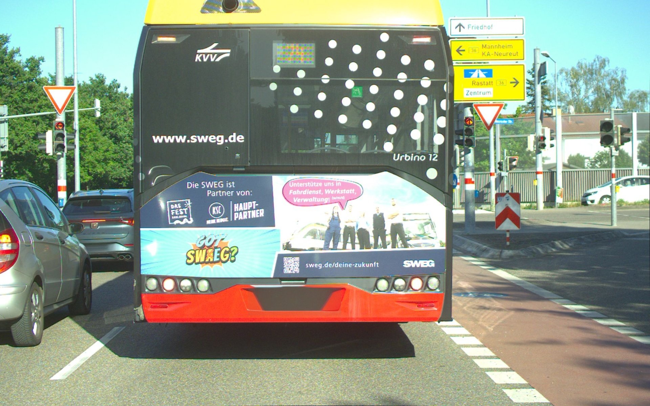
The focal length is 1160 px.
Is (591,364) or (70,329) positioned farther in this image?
(70,329)

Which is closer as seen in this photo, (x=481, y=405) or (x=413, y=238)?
(x=481, y=405)

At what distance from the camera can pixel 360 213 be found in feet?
29.7

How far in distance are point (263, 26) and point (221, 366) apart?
2.78 metres

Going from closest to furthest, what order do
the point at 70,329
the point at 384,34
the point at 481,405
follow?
the point at 481,405 < the point at 384,34 < the point at 70,329

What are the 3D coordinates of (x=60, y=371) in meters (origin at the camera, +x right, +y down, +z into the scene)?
(-2.17, 1.42, 9.60)

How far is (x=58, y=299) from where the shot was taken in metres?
11.5

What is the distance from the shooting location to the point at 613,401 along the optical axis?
8113 mm

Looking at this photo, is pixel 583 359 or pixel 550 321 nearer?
pixel 583 359

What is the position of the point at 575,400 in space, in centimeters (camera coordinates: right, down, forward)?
(179, 142, 822)

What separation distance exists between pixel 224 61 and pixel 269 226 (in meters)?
1.33

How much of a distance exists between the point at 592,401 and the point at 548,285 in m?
9.10

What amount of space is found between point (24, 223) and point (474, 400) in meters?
4.66

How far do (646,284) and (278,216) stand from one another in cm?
987

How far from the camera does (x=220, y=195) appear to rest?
29.7 feet

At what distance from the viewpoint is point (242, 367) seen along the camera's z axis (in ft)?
31.3

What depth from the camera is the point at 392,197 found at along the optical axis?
905 centimetres

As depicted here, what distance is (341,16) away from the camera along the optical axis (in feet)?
29.7

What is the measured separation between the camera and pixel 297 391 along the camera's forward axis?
8.54 m

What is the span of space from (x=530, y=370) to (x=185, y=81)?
3.63 m

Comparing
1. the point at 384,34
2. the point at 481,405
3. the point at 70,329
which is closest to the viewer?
the point at 481,405

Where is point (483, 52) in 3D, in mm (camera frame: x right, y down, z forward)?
(4240, -3850, 30634)

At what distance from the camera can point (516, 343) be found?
35.8 feet
